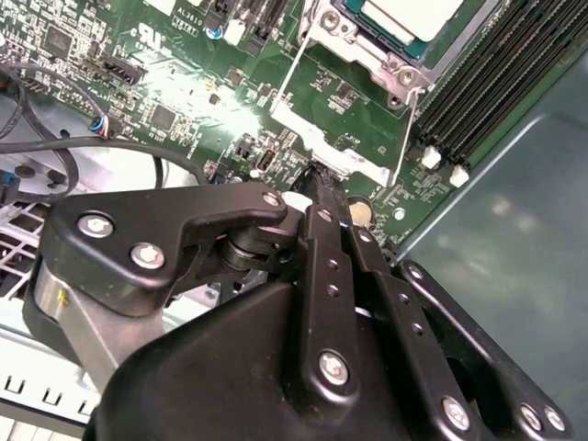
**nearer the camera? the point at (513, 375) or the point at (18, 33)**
The point at (513, 375), I think.

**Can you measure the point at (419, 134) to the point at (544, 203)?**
Somewhere around 8.6cm.

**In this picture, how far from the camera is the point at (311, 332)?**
About 6.9cm.

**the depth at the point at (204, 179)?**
Around 20.0cm.

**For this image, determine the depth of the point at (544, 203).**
Its depth is about 20.4cm.

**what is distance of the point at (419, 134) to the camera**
Estimated at 18.9cm.

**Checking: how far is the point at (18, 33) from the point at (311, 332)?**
20.9cm

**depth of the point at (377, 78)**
About 18.4cm.

